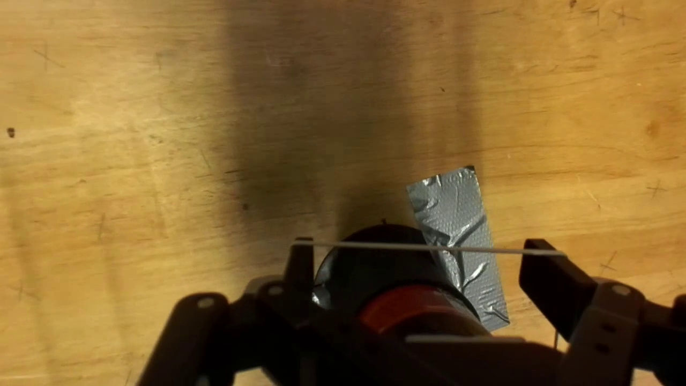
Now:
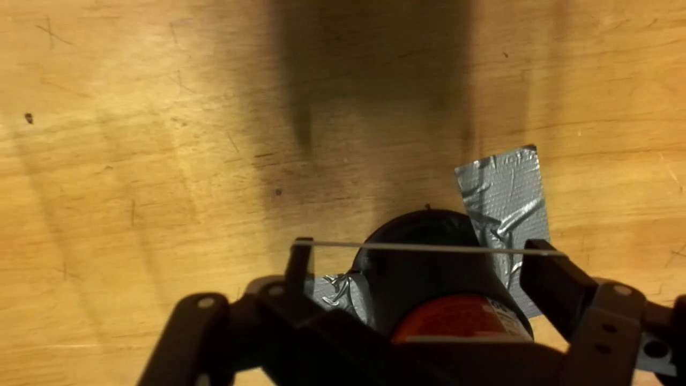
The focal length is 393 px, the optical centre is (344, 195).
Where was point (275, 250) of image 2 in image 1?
[239, 265]
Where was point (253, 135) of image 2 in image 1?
[224, 152]
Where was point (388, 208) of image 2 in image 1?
[347, 223]
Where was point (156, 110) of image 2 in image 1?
[136, 127]
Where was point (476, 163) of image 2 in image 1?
[424, 181]
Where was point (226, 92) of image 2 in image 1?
[202, 113]
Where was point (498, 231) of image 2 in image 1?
[448, 245]
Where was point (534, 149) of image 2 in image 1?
[472, 169]
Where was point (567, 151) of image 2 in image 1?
[500, 172]
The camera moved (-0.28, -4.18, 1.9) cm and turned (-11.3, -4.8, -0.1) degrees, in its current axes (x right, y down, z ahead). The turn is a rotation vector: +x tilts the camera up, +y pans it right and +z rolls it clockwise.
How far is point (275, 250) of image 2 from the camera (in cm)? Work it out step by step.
Same point in image 1: (239, 265)
Lens distortion: small
With the camera's turn undone = (239, 265) rotated by (11.3, 4.8, 0.1) degrees = (275, 186)
Disparity in y = 186 − 250 = -64 px
Pixels from centre = 186 − 195 = -9 px
Depth = (focal length × move down − pixels from centre × move ahead) / disparity = (393 × (-4.18) − (-9) × 1.9) / (-64) = (-1642.74 − (-17.1)) / (-64) = -1625.64 / (-64) = 25.4 cm
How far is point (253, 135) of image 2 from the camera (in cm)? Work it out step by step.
Same point in image 1: (224, 152)
Lens distortion: small
With the camera's turn undone = (224, 152) rotated by (11.3, 4.8, 0.1) degrees = (255, 72)
Disparity in y = 72 − 135 = -63 px
Pixels from centre = 72 − 195 = -123 px
Depth = (focal length × move down − pixels from centre × move ahead) / disparity = (393 × (-4.18) − (-123) × 1.9) / (-63) = (-1642.74 − (-233.7)) / (-63) = -1409.04 / (-63) = 22.4 cm
